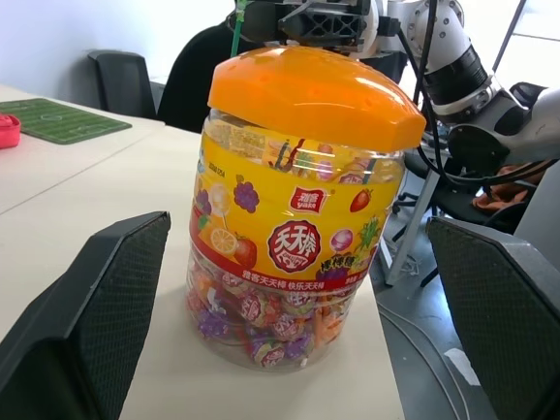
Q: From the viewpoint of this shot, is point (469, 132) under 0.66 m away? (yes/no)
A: yes
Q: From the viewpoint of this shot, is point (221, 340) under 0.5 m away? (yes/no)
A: yes
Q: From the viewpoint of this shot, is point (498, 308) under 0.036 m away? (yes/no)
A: no
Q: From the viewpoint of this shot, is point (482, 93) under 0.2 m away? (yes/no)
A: no
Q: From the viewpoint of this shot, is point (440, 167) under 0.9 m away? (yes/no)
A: yes
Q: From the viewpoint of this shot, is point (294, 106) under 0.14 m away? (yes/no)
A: no
